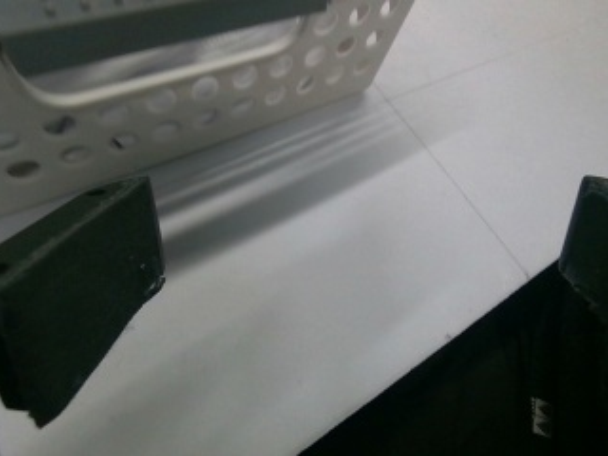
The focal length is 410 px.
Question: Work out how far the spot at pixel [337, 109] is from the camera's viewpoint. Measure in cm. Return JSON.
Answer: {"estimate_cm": 19.7}

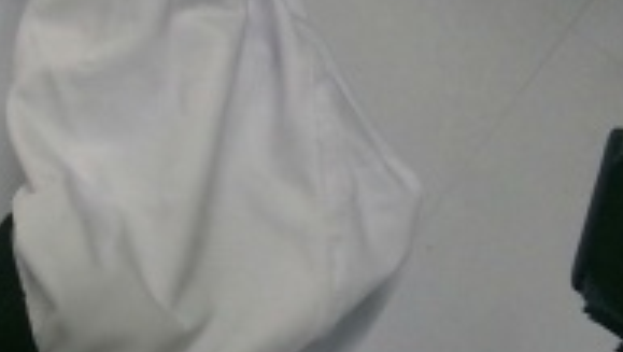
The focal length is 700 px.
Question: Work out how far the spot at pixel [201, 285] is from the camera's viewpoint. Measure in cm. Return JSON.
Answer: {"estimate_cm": 16.6}

